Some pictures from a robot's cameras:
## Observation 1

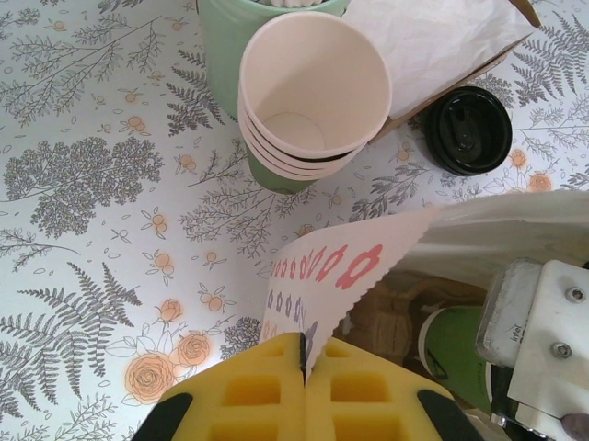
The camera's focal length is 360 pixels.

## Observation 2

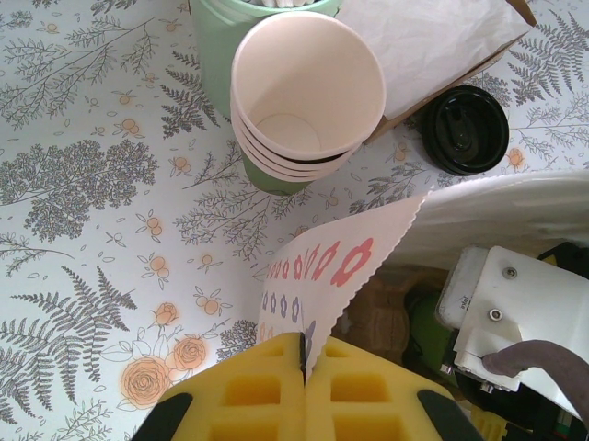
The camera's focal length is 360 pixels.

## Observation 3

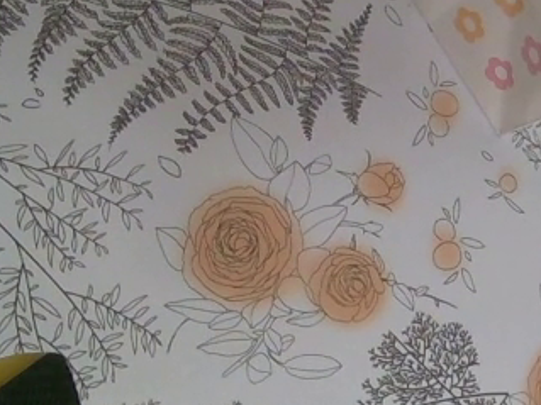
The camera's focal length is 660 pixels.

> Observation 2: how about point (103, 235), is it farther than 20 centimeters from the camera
yes
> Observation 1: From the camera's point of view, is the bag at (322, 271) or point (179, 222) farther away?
point (179, 222)
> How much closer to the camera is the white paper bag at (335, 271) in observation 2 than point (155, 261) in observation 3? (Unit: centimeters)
14 centimeters
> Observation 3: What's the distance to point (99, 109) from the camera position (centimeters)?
23 centimeters
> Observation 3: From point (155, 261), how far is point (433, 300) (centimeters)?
10 centimeters
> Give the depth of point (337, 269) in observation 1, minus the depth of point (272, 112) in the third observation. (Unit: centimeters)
-15 centimeters
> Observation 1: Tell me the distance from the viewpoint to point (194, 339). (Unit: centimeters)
31 centimeters
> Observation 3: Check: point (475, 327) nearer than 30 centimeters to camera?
yes
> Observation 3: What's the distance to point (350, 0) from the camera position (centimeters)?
25 centimeters
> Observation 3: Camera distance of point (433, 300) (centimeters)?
25 centimeters
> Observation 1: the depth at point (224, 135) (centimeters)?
35 centimeters
